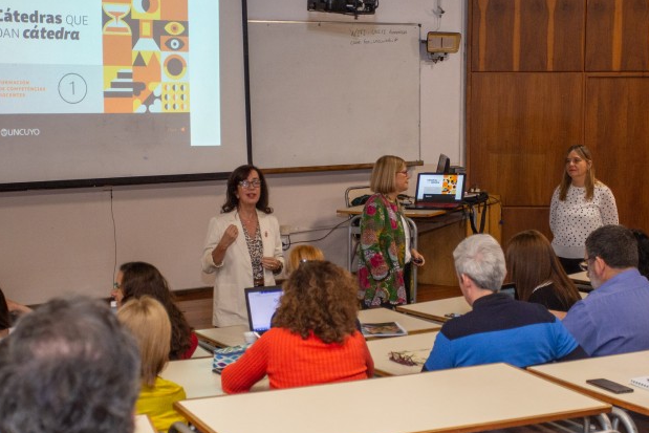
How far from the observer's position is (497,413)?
282 cm

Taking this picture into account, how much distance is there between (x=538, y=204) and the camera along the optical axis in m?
8.81

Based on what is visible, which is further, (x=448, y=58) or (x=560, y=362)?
(x=448, y=58)

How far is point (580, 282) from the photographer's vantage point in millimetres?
5708

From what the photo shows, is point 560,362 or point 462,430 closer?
point 462,430

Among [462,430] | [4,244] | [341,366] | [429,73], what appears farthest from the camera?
[429,73]

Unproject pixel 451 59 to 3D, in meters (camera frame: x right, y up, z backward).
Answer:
(1.14, 1.41, -8.82)

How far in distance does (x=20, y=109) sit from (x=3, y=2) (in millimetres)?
752

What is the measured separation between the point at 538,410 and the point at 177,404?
1.06 meters

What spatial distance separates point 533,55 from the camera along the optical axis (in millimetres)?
8716

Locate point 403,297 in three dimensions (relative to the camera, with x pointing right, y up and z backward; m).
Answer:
(0.47, -0.48, -5.86)

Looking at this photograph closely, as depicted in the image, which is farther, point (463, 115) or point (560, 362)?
point (463, 115)

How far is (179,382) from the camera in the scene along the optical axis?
3684 millimetres

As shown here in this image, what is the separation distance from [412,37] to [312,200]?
5.57 ft

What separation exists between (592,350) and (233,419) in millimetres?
1702

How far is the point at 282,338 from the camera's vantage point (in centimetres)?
327

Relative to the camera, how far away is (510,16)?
8697 millimetres

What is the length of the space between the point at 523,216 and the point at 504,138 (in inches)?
28.2

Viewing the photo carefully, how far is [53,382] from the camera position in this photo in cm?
129

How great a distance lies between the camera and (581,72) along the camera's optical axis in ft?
28.5

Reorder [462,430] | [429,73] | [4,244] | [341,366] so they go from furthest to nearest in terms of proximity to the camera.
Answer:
1. [429,73]
2. [4,244]
3. [341,366]
4. [462,430]

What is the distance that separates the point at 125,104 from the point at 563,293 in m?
4.11

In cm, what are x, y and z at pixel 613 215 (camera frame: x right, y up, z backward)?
(193, 1, -659)
